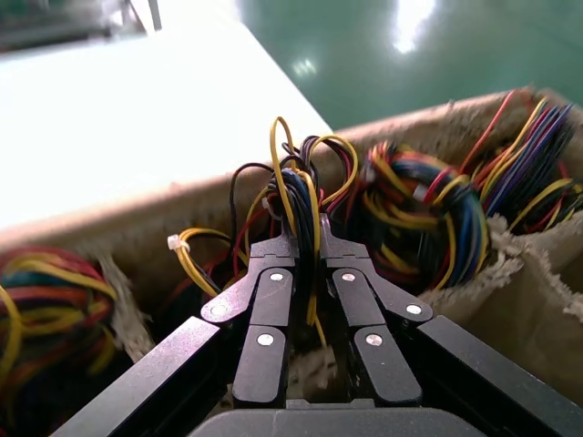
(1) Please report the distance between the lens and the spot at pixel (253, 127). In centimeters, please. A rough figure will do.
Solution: 61
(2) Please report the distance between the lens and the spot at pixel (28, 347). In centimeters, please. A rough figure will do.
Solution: 15
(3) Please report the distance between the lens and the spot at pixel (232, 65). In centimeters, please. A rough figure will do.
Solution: 71
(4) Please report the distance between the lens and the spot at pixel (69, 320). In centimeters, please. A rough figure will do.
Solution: 16
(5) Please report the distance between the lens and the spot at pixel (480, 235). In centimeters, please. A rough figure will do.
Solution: 18
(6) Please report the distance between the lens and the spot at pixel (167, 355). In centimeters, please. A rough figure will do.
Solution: 8
